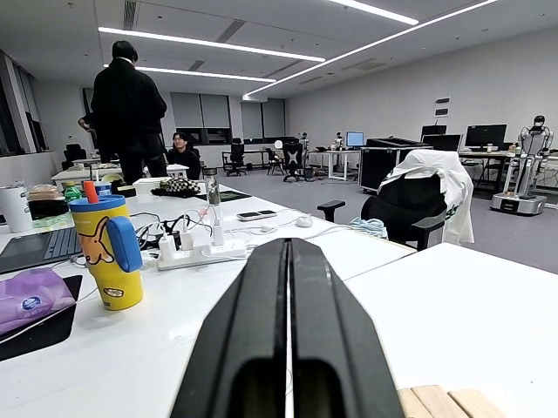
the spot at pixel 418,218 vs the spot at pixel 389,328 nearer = spot at pixel 389,328
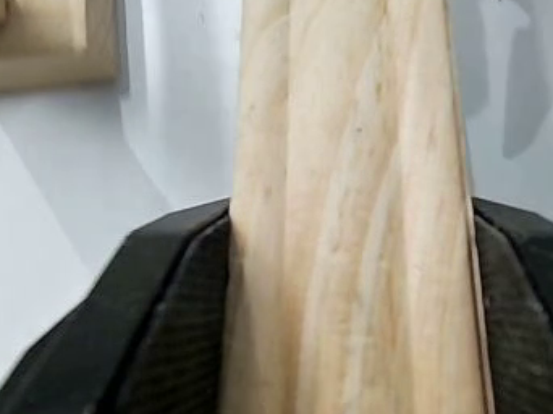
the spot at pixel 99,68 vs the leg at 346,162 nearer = leg at 346,162
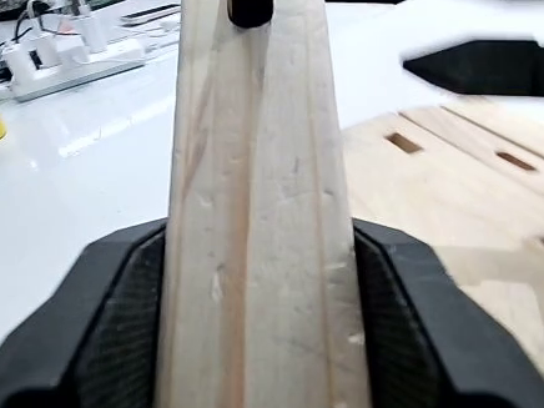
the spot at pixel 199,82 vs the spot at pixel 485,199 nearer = spot at pixel 199,82
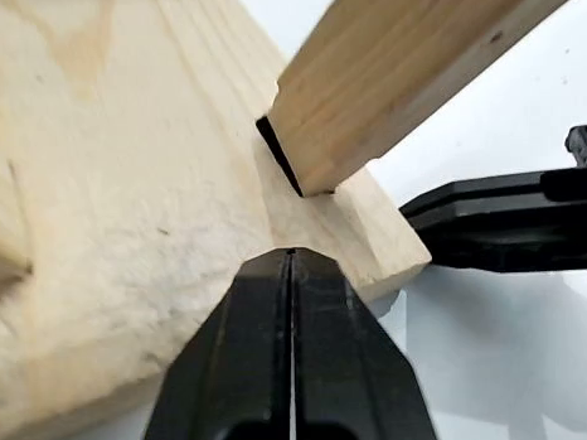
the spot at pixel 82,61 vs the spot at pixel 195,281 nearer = spot at pixel 195,281
